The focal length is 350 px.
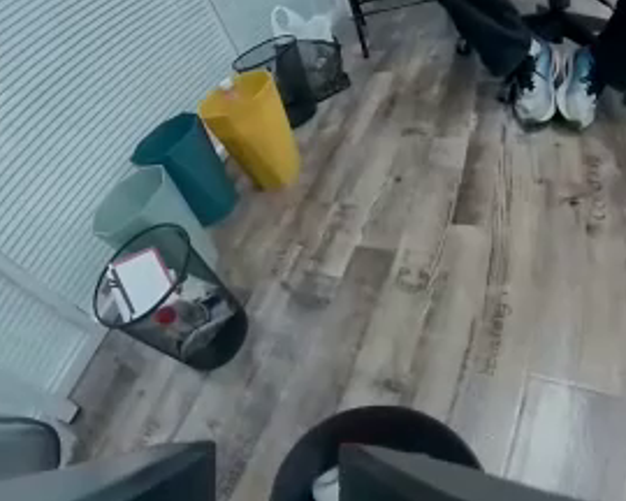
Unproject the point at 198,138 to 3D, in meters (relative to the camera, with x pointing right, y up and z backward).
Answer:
(-0.285, 0.287, -0.834)

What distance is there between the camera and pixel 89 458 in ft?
2.095

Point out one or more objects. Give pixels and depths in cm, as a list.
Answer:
- bin (402,430): 32.3 cm

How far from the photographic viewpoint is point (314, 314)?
70.5cm

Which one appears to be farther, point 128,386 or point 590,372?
point 128,386

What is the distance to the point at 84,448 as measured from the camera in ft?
2.150

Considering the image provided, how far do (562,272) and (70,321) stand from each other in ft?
3.741

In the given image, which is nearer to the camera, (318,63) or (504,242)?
(504,242)

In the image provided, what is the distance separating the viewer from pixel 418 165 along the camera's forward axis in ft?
2.855

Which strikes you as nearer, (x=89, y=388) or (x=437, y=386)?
(x=437, y=386)

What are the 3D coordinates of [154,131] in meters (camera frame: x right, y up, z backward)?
(-0.447, 0.348, -0.918)

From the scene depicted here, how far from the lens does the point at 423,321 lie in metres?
0.622

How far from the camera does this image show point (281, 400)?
61.0cm

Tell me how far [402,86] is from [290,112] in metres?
0.387

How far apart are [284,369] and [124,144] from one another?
0.743m

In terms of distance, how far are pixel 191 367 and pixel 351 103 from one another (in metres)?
0.972

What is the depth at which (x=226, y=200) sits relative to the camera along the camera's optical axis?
972mm

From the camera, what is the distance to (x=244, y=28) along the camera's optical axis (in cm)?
119.4
